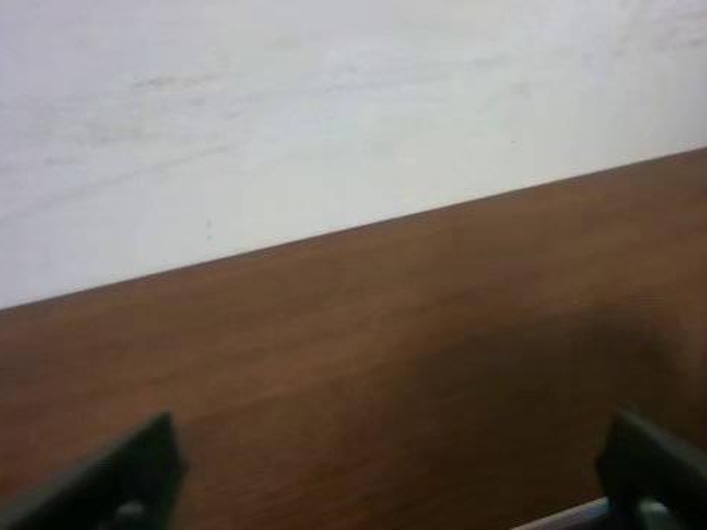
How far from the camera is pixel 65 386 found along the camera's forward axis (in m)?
0.329

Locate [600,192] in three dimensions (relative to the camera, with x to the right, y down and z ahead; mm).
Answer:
(235, -69, 435)

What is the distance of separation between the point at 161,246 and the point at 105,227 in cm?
4.1

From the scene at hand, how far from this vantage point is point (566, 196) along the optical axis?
434 millimetres

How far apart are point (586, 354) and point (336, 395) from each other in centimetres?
16.4

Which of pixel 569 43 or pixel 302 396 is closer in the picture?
pixel 302 396

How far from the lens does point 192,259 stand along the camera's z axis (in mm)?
409

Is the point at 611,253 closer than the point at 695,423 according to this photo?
No

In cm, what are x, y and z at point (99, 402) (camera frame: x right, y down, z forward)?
(-16.1, 8.8, 31.7)

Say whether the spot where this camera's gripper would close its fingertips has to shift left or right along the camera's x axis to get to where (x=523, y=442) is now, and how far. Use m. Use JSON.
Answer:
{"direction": "right", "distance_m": 0.088}

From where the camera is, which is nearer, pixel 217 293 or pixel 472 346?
pixel 472 346

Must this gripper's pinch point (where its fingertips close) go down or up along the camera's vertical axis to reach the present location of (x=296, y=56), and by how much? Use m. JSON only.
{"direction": "up", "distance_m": 0.175}

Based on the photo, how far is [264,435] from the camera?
0.284 meters

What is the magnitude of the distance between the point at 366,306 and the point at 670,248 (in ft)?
0.830

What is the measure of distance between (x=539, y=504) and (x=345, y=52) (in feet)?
1.000

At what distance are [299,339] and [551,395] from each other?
17.0 cm

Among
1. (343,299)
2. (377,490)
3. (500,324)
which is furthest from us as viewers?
(343,299)

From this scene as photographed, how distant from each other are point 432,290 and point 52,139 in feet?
0.904

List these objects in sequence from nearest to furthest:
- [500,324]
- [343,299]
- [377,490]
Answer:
[377,490], [500,324], [343,299]

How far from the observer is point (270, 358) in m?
0.328

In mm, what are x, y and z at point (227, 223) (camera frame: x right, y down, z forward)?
(-100, -34, 395)

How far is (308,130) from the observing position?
0.363m

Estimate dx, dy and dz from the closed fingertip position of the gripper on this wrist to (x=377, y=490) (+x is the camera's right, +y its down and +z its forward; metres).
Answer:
(0.006, 0.085, 0.156)

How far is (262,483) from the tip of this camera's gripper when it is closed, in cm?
19.5

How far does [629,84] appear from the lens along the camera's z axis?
0.407 m

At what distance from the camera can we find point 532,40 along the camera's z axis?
1.182 ft

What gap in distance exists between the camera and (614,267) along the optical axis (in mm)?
358
